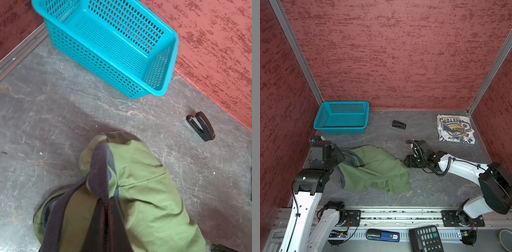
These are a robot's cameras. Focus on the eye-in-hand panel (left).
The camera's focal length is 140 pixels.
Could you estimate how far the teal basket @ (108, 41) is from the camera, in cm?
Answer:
~47.8 cm
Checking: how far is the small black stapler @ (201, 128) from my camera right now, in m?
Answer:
~0.496 m
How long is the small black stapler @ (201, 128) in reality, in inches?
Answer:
~3.9 in
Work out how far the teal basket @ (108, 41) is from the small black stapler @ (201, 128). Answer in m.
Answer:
~0.428 m
